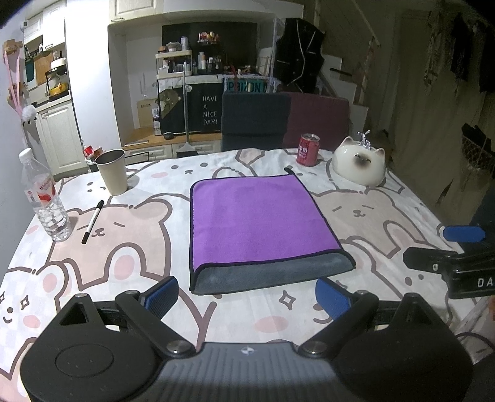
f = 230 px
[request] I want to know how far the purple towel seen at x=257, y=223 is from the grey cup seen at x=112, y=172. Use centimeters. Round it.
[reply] I'd say 37 cm.
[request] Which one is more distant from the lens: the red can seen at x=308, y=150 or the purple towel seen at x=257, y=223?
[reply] The red can is the farther one.
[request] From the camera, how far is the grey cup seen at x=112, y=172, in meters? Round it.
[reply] Estimated at 0.48 m.
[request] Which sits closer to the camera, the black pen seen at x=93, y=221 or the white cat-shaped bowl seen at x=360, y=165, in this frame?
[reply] Looks like the black pen.
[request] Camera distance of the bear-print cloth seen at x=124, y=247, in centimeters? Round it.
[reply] It's roughly 41 cm from the lens.
